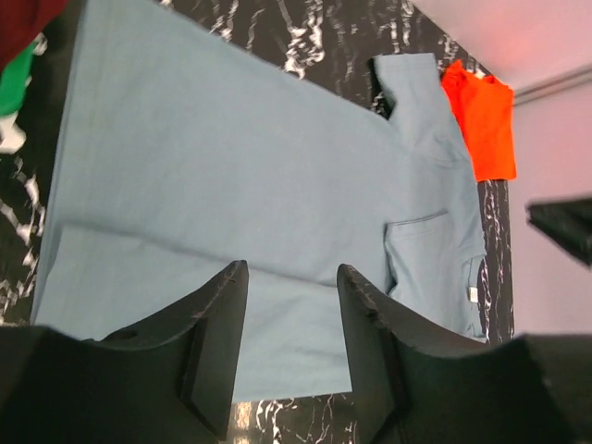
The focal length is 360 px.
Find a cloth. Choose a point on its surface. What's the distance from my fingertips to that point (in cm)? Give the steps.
Where the fingertips would meet: pixel (292, 272), depth ≈ 14.9 cm
Cloth: pixel (482, 102), depth ≈ 69.4 cm
Forward = object depth - fingertip depth = 69.4 - 14.9 = 54.5 cm
Right of the fingertips ≈ 36.1 cm
Down from the fingertips ≈ -25.9 cm
Straight-line distance = sqrt(forward^2 + right^2 + down^2) = sqrt(54.5^2 + 36.1^2 + (-25.9)^2) = 70.3 cm
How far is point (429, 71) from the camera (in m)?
0.64
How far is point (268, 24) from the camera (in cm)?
42.6
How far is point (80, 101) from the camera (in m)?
0.29
